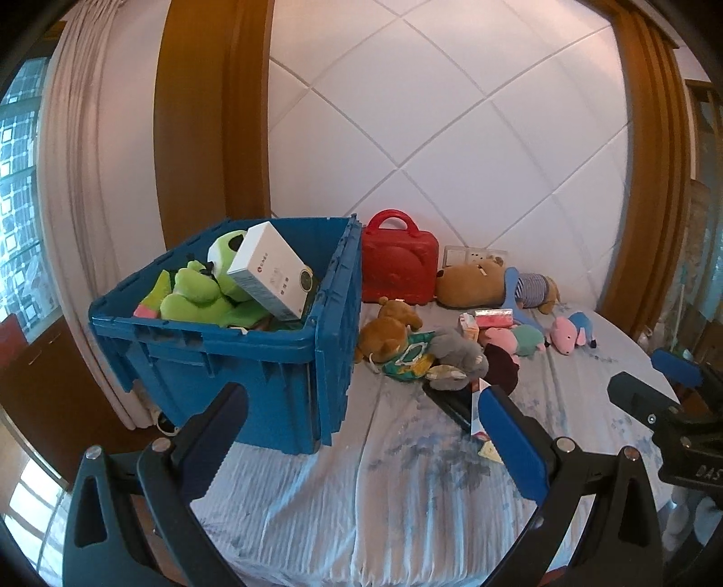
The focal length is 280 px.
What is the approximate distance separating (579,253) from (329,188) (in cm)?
104.7

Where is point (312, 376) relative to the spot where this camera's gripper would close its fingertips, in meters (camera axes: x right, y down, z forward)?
(-0.057, 0.049, 0.182)

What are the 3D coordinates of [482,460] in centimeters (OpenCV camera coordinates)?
(22.3, 28.8, 41.9)

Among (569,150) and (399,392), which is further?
(569,150)

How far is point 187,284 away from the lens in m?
0.318

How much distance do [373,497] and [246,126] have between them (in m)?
0.989

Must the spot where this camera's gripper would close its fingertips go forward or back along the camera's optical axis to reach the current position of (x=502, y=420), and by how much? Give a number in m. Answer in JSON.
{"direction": "back", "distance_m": 0.046}

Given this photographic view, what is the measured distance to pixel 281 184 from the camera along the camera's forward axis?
873 mm

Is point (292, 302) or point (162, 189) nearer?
point (292, 302)

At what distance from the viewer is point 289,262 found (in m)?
0.348

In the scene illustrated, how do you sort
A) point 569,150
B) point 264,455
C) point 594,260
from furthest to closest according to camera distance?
point 594,260
point 569,150
point 264,455

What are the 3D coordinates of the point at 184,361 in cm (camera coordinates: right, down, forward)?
(-22.4, 7.3, 29.5)

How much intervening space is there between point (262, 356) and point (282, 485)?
273mm

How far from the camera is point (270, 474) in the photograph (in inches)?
15.65

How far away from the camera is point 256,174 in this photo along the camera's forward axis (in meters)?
0.762

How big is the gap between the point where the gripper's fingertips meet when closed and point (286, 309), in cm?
23.4

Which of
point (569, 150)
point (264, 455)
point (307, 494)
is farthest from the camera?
point (569, 150)

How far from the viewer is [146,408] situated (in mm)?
1086

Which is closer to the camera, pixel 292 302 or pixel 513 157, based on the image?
pixel 292 302

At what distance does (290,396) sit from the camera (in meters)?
0.325

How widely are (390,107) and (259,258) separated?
75.8 centimetres

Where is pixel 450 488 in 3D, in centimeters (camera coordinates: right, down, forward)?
(15.0, 31.1, 37.6)

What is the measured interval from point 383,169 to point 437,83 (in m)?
0.369

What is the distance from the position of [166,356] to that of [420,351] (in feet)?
1.707

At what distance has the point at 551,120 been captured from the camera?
2.180ft

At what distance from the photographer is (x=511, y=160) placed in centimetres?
77.2

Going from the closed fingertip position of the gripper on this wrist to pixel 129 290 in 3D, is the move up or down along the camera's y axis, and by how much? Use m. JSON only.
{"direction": "up", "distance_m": 0.060}
